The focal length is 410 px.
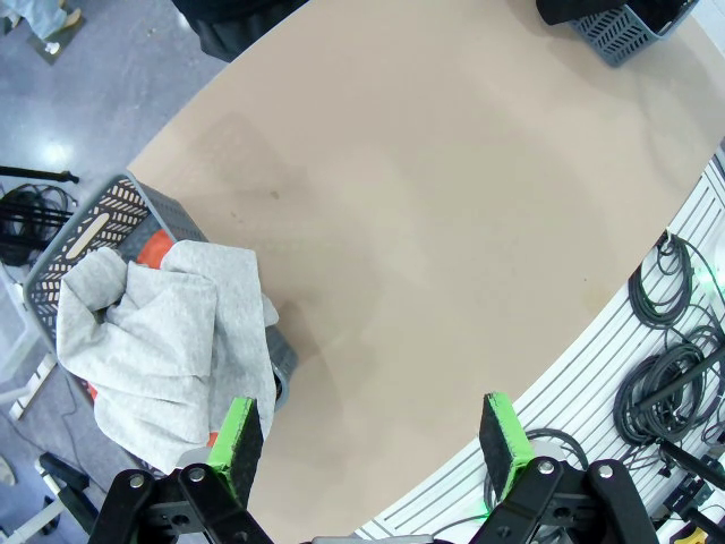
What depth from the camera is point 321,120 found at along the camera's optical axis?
496 millimetres

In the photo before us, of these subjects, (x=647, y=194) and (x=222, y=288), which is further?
(x=647, y=194)

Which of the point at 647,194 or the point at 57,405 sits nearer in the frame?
the point at 647,194

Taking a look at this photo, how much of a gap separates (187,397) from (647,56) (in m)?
0.788

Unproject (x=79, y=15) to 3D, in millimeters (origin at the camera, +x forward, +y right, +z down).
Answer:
(1370, -1381, -1273)

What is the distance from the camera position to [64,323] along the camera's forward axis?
321mm

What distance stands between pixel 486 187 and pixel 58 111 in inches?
73.54

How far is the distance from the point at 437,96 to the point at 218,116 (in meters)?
0.292

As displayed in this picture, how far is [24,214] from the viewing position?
3.601 feet

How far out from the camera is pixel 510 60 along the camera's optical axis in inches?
19.26

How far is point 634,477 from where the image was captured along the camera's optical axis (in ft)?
2.082

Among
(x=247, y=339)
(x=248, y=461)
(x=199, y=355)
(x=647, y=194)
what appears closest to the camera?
(x=248, y=461)

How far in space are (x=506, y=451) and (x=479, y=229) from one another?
423 mm

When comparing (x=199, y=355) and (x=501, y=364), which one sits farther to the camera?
(x=501, y=364)

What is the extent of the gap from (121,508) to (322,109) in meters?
0.499

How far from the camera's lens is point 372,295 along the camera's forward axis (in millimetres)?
499

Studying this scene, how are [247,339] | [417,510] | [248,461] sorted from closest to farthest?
1. [248,461]
2. [247,339]
3. [417,510]

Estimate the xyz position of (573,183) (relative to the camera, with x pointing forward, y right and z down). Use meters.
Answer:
(0.491, 0.287, -0.122)

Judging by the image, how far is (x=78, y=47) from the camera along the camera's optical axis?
4.516 feet

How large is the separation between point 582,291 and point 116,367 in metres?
0.550

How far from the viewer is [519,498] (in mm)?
80

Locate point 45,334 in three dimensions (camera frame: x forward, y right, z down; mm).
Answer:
(386, -379, 73)

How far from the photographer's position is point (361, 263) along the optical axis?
499 mm
